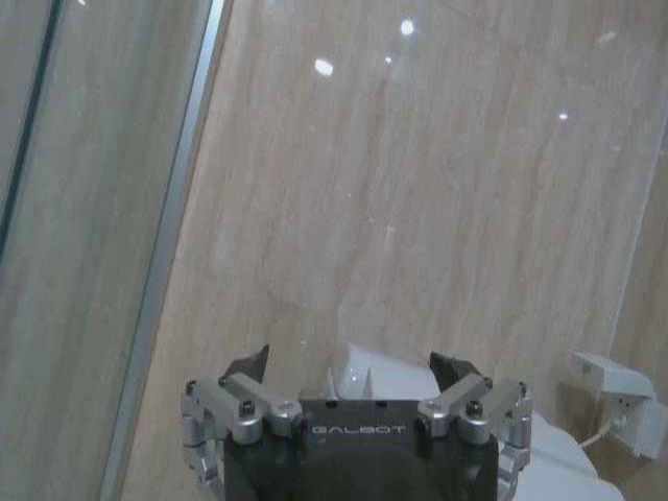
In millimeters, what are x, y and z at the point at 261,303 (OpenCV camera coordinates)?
(-157, 76, 691)

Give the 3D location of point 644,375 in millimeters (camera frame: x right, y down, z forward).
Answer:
(689, 206, 756)

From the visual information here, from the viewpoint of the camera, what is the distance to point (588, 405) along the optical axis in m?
0.792

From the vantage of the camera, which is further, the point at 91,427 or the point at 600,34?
the point at 600,34

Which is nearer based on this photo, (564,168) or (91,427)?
(91,427)

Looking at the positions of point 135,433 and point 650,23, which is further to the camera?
point 650,23

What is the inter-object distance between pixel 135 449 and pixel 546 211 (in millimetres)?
961

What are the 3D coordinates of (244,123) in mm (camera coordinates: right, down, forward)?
(-197, -205, 712)

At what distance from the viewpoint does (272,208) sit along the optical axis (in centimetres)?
71.0

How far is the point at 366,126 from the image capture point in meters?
0.749

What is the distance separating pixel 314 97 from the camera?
2.423 ft

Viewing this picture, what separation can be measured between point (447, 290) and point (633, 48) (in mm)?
655

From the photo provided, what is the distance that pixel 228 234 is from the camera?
69.3cm

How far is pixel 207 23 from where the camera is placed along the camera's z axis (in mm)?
646

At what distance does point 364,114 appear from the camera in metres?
0.751

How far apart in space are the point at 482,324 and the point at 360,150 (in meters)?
0.403

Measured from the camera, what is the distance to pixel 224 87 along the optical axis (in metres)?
0.710

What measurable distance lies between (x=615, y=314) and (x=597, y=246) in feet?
0.414

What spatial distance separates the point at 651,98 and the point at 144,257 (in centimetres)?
117.3

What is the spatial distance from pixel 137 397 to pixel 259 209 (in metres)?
0.352

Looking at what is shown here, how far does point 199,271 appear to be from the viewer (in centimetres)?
67.8
